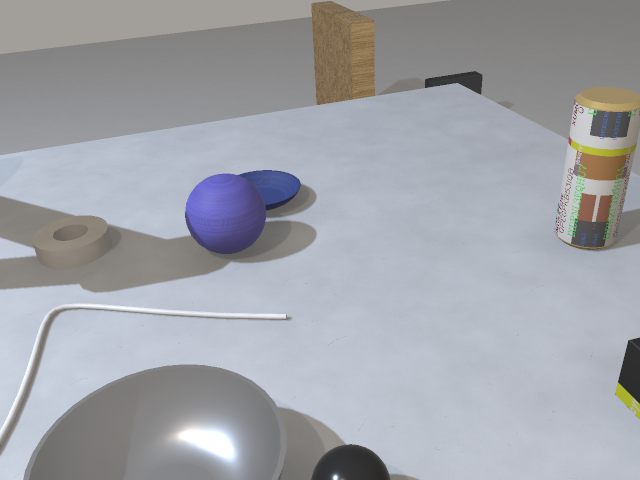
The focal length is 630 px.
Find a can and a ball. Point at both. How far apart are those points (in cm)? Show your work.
Can: at (597, 166), depth ≈ 52.3 cm
Ball: at (225, 213), depth ≈ 54.5 cm
Offset across the image ≈ 31.2 cm
Depth offset = 54.5 - 52.3 = 2.2 cm
Distance = √(offset across the image² + depth offset²) = √(31.2² + 2.2²) = 31.3 cm
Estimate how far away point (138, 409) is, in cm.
38.8
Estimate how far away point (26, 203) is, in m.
0.707
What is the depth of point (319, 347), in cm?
46.8
